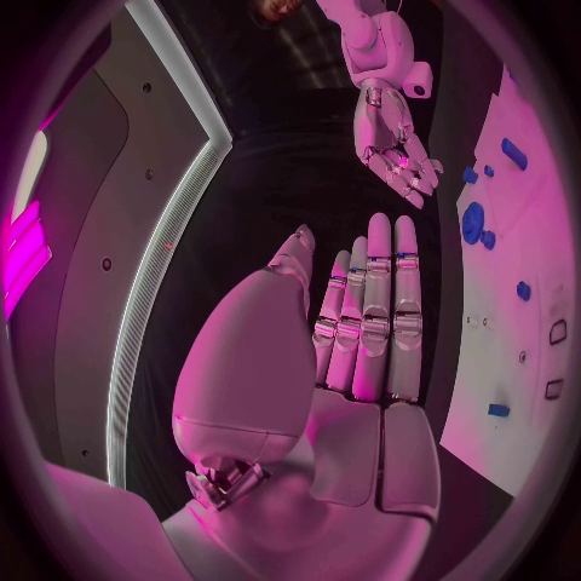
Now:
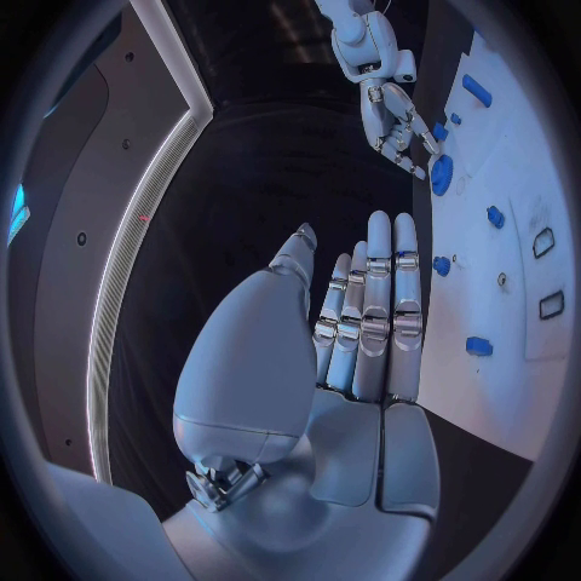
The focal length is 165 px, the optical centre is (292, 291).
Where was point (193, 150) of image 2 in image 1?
[214, 180]
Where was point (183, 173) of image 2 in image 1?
[205, 203]
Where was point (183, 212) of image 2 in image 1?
[207, 243]
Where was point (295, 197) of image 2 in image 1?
[321, 232]
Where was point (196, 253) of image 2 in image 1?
[222, 286]
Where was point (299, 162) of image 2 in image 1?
[322, 194]
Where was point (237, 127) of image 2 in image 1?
[258, 157]
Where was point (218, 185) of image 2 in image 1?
[242, 217]
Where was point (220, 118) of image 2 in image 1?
[239, 147]
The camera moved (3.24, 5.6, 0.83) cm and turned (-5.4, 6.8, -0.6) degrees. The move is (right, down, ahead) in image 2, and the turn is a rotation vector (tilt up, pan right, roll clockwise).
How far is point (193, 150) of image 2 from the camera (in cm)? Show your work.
In image 1: (214, 180)
Lens distortion: too large to triangulate
Depth by eye: about 100.4 cm
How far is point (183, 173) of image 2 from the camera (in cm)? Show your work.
In image 1: (205, 203)
Lens distortion: too large to triangulate
Depth by eye: about 96.0 cm
